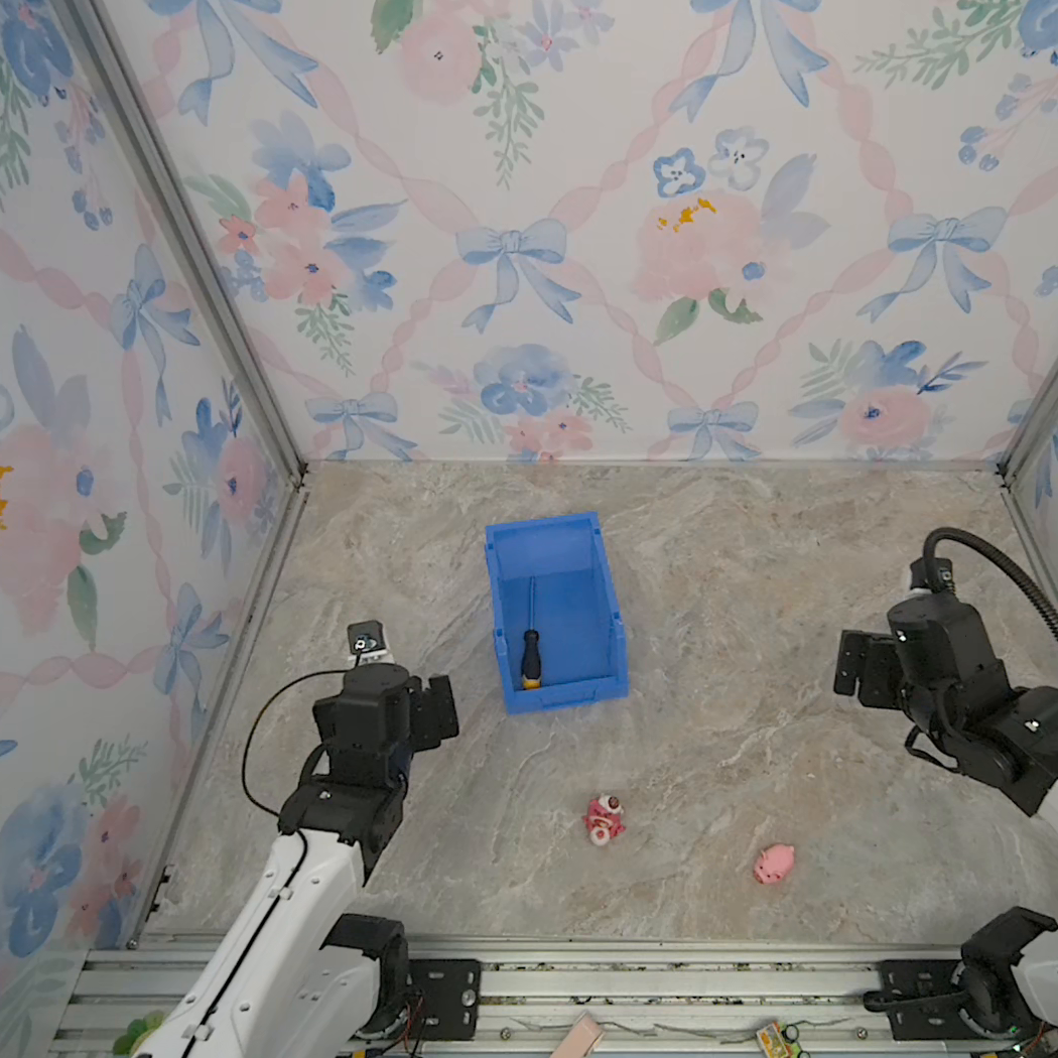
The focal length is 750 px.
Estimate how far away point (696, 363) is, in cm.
110.7
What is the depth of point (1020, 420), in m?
1.189
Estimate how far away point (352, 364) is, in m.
1.112
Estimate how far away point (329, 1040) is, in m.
0.575
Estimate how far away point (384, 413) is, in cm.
118.9
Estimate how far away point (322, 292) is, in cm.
102.1
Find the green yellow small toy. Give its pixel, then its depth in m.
(777, 1040), 0.712 m
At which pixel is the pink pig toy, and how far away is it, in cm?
(774, 865), 82.3 cm
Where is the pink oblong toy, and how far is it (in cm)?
(581, 1043), 71.1 cm
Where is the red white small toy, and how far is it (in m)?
(604, 821), 0.829 m
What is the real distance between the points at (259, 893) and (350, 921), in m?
0.187
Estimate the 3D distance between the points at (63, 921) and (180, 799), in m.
0.197
